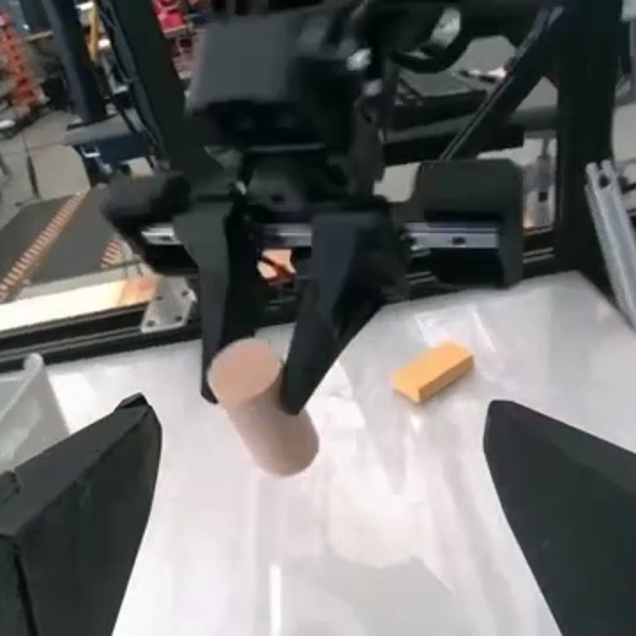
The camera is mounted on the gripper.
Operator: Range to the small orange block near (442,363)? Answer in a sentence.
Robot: It's roughly 45.5 centimetres from the lens.
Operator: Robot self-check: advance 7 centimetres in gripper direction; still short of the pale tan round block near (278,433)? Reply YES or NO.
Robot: YES.
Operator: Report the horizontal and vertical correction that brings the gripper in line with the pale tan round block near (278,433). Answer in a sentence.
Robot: The offset is 0.9 centimetres left and 6.1 centimetres down.
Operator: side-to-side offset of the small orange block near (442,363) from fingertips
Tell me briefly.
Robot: Around 12.3 centimetres right.
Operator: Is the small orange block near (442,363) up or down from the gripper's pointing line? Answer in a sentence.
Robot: In the gripper's frame, pointing straight at the small orange block near (442,363) requires the gripper to move down.
